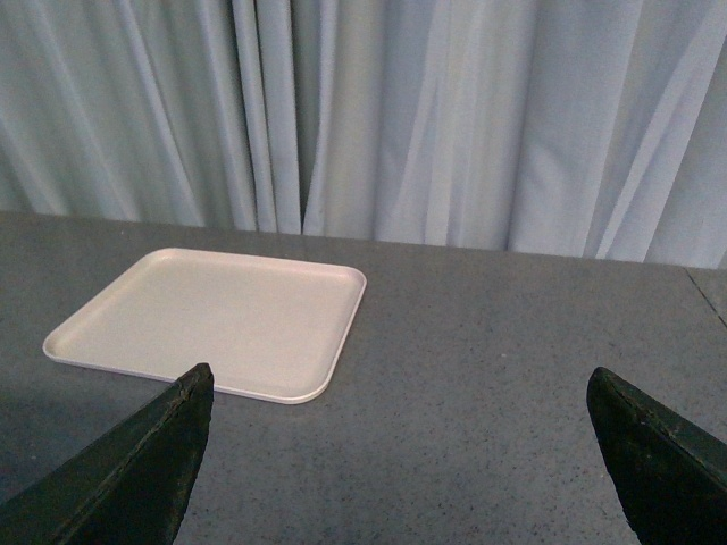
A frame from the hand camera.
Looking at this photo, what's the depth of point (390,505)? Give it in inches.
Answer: About 12.7 inches.
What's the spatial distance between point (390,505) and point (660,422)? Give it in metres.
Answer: About 0.283 metres.
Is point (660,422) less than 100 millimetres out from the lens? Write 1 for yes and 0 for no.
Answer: 1
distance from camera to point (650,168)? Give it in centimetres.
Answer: About 51.0 centimetres.
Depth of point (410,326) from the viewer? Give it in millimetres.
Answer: About 497 millimetres.
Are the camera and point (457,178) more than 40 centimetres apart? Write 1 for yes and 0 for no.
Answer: 1
